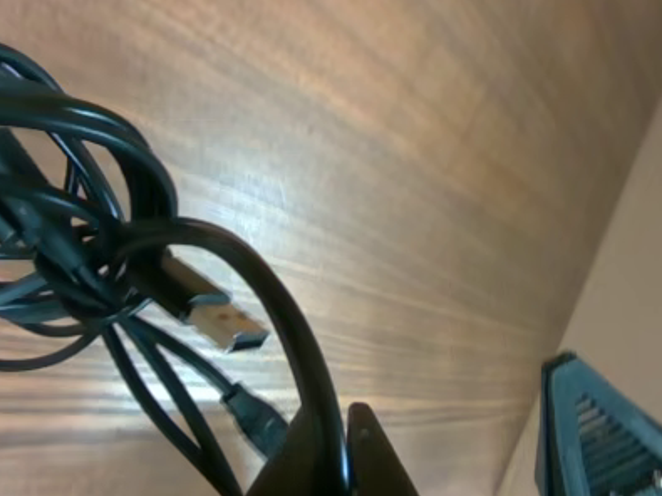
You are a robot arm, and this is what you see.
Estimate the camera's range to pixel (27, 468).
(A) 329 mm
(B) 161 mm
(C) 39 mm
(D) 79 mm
A
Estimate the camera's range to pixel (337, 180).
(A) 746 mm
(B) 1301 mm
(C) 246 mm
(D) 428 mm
D
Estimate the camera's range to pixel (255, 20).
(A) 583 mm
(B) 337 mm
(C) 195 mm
B
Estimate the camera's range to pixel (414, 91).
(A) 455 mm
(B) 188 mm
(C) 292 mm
A
